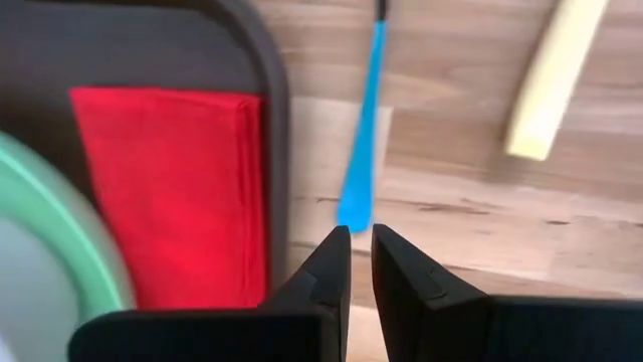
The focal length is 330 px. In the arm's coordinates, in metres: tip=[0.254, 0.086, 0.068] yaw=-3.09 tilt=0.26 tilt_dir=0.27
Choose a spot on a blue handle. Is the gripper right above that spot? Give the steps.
Blue handle: pixel (364, 151)
Where the gripper would land: (381, 161)
Error right in the image ≈ -0.009 m
Error up in the image ≈ 0.005 m
Image right, in the arm's axes = (cos(yaw), sin(yaw)) = (cos(-3.09), sin(-3.09)) = (-0.999, -0.052)
Image up, in the arm's axes = (-sin(yaw), cos(yaw)) = (0.052, -0.999)
Move = error right * image right + error up * image up = -0.009 * (-0.999, -0.052) + 0.005 * (0.052, -0.999) = (0.009, -0.005) m
Goal = tip + move = (0.254, 0.086) + (0.009, -0.005) = (0.263, 0.081) m
Distance to move = sqrt(0.009^2 + (-0.005)^2) = 0.010 m
Lined up (within 0.02 m)? 0.010 < 0.02, so yes
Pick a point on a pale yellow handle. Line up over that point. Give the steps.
Pale yellow handle: pixel (555, 81)
Where the gripper would land: (381, 161)
Error right in the image ≈ 0.073 m
Error up in the image ≈ 0.044 m
Image right, in the arm's axes = (cos(yaw), sin(yaw)) = (cos(-3.09), sin(-3.09)) = (-0.999, -0.052)
Image up, in the arm's axes = (-sin(yaw), cos(yaw)) = (0.052, -0.999)
Move = error right * image right + error up * image up = 0.073 * (-0.999, -0.052) + 0.044 * (0.052, -0.999) = (-0.071, -0.048) m
Goal = tip + move = (0.254, 0.086) + (-0.071, -0.048) = (0.183, 0.038) m
Distance to move = sqrt((-0.071)^2 + (-0.048)^2) = 0.086 m
Already lined up (within 0.02 m)? 0.086 >= 0.02, so no
